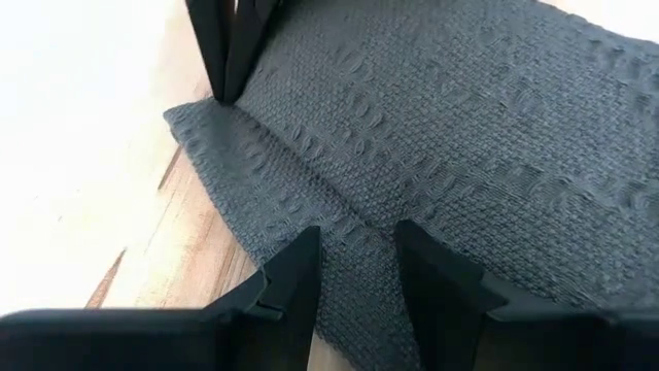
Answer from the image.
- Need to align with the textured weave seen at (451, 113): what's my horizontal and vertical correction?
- 3.0 centimetres right, 4.1 centimetres up
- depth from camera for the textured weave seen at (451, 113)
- 11.1 centimetres
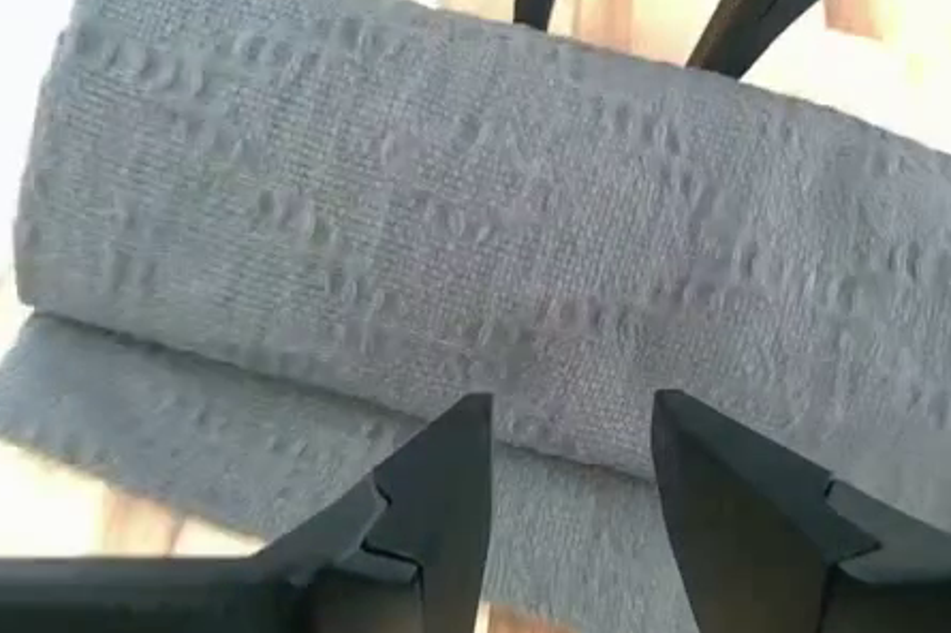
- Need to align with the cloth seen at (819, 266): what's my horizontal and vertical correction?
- 3.6 centimetres right, 2.5 centimetres up
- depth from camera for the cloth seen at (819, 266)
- 10.5 centimetres
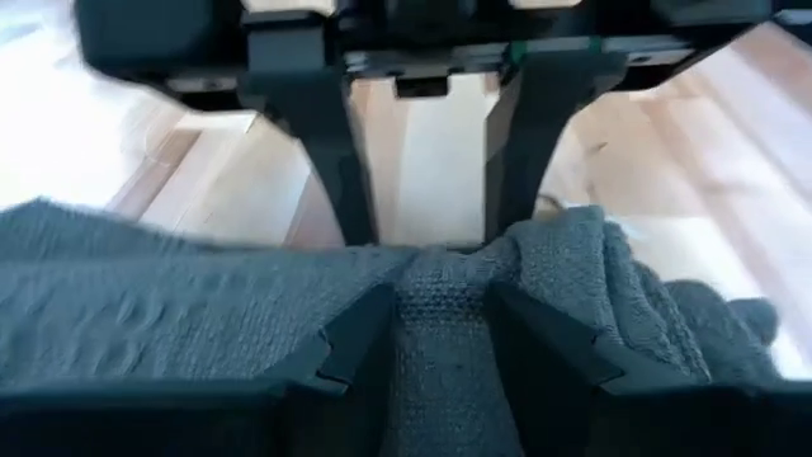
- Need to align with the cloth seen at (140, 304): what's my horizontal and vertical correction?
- 8.8 centimetres left, 0.4 centimetres down
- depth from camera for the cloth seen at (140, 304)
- 11.7 centimetres
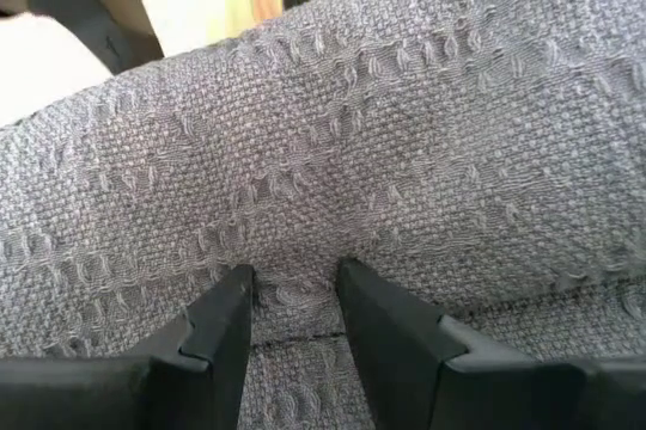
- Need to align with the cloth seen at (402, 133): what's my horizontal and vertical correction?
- 2.7 centimetres right, 4.1 centimetres up
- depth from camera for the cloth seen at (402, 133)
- 10.4 centimetres
